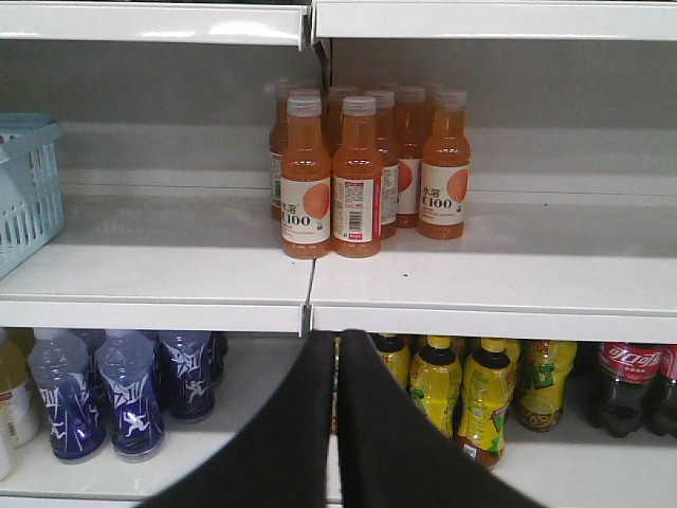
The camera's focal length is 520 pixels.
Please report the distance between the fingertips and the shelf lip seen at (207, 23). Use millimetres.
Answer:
407
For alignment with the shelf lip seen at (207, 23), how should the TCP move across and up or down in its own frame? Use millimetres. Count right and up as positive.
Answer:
-105, 80
